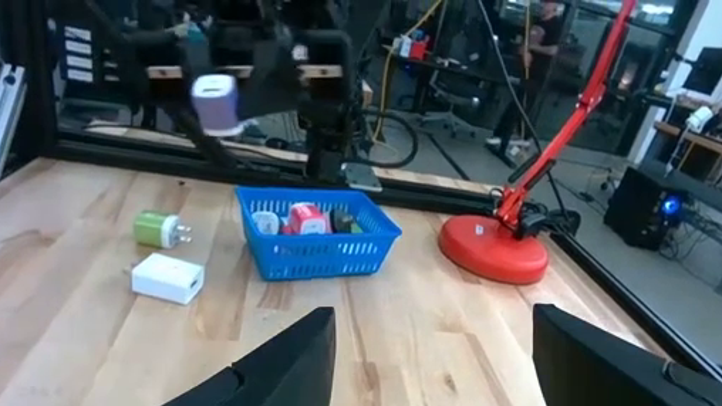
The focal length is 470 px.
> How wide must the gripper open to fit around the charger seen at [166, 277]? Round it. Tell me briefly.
4 centimetres wide.
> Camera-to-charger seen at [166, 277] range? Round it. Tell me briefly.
About 39 centimetres.
